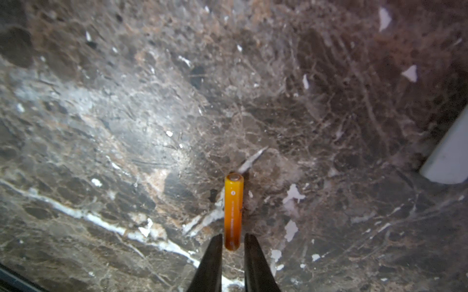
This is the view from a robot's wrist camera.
Operator: A cursor meant for the orange battery at pixel [234, 179] was placed on the marble at pixel [119, 73] by mistake. Which direction, as seen in this photo, corrects it: right or left?
Robot: Right
Operator: When listing objects in order starting from the image's left edge, does the marble at pixel [119, 73] come before or after the gripper?
Robot: Before
Operator: A graduated filter darkens the photo progressively toward its top edge. Which of the orange battery at pixel [234, 179] or the marble at pixel [119, 73] gets darkened more?
Robot: The marble
